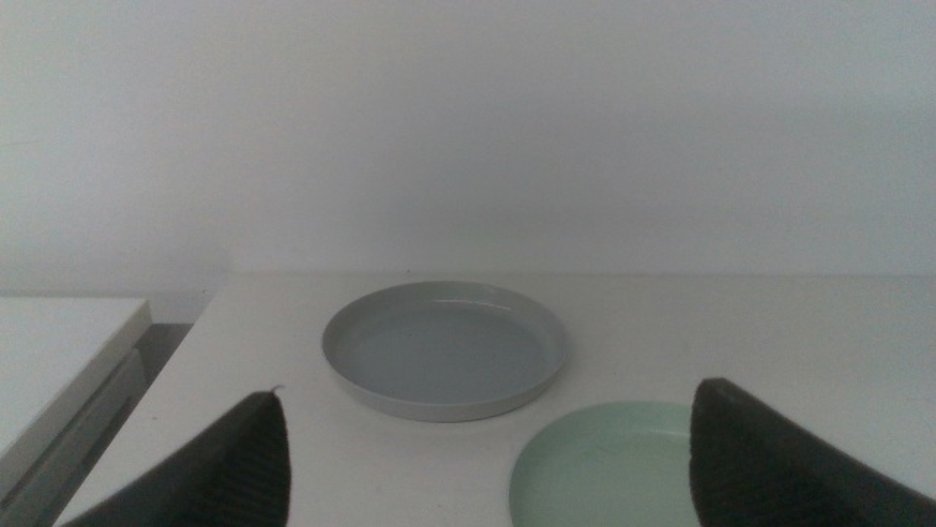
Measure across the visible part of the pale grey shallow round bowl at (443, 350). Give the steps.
Actual size ≈ 18.8 cm
Opposite edges: (323, 351), (566, 351)
Size in the image = 566 − 323 = 243 px
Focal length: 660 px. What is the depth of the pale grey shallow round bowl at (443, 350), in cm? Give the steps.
Distance = focal length × actual size ÷ size in the image = 660 × 18.8 ÷ 243 = 51.1 cm
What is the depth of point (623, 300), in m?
0.615
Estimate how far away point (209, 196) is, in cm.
62.5
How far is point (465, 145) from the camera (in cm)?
61.3
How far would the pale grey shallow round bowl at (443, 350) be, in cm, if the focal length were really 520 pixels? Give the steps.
Distance = focal length × actual size ÷ size in the image = 520 × 18.8 ÷ 243 = 40.2 cm
